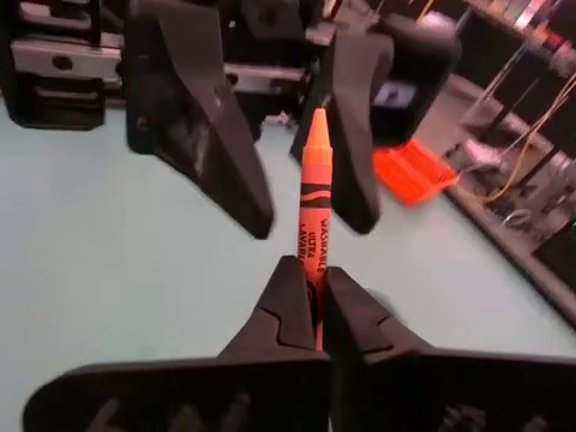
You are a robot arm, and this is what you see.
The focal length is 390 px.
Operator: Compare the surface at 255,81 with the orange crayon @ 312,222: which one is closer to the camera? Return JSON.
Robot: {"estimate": "orange crayon @ 312,222"}
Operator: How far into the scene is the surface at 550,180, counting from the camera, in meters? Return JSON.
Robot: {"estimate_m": 3.052}
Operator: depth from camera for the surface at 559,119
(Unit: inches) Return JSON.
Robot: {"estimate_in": 119.2}
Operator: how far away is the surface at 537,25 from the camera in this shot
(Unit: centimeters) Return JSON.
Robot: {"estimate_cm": 316.7}
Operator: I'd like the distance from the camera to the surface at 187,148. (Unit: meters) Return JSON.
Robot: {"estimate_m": 0.146}
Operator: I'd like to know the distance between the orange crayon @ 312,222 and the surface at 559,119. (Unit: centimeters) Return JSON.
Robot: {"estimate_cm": 366.9}
